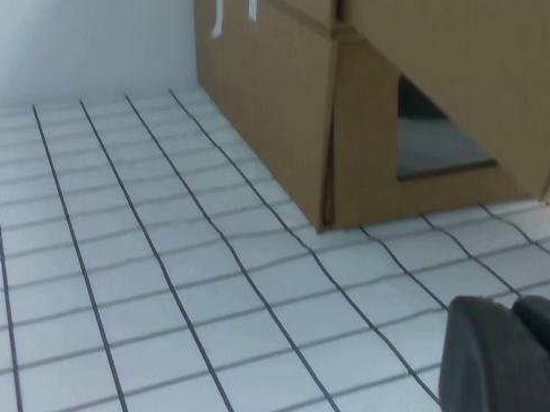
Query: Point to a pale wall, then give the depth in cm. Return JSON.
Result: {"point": [28, 2], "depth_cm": 66.2}
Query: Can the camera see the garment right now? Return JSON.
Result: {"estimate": false}
